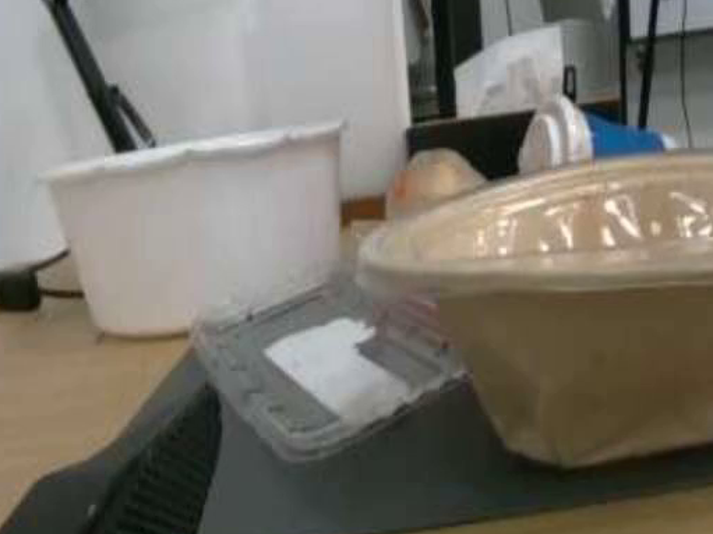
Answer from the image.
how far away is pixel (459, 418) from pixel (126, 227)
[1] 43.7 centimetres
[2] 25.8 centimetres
2

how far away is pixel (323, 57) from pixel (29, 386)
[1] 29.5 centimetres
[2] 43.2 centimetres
2

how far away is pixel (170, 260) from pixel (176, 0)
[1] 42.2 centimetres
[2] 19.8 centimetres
1

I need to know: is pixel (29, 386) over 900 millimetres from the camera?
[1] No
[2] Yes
1

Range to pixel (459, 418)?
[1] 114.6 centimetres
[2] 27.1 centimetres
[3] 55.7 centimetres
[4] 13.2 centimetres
2

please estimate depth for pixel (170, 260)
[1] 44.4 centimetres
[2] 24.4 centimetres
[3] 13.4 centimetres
1

